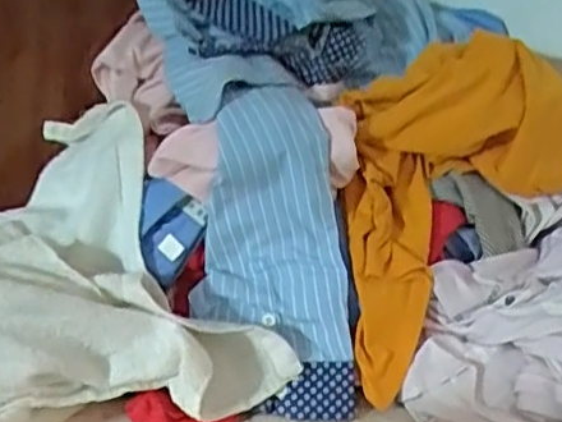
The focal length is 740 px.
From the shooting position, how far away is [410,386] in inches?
23.60

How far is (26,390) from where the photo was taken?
1.722 feet

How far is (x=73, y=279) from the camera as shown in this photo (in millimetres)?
580

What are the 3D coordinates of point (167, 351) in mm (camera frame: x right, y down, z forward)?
(-85, 105, 560)

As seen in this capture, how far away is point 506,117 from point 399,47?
15.5 cm

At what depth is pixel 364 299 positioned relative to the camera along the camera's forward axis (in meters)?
0.608

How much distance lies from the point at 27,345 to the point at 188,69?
27.9cm

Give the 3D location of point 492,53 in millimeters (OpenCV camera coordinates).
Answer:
(195, -145, 680)

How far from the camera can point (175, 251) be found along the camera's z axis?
2.070 feet

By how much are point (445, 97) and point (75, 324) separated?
0.369 metres

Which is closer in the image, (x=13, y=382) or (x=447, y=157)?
(x=13, y=382)

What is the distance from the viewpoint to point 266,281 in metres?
0.623

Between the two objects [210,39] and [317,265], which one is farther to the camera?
[210,39]

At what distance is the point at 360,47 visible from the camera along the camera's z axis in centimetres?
73.0

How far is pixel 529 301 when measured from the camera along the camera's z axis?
2.058ft

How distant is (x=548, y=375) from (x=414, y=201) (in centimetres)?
18.3

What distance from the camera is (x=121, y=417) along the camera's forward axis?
0.557 metres

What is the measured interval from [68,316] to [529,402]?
1.166 ft

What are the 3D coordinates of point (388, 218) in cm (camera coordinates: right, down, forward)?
(9.3, 0.6, 63.6)

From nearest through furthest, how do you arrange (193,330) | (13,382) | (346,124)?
(13,382) → (193,330) → (346,124)

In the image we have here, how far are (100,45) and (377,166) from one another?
0.988ft

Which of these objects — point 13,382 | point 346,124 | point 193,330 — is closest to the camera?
point 13,382

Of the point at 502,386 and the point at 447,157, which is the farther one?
the point at 447,157
